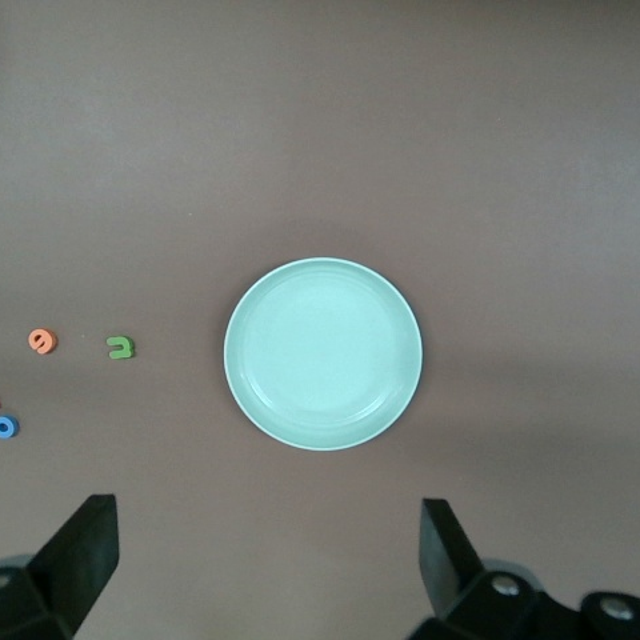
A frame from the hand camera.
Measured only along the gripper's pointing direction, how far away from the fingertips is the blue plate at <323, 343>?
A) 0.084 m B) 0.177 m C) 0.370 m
C
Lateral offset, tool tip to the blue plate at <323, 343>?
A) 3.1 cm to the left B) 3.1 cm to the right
B
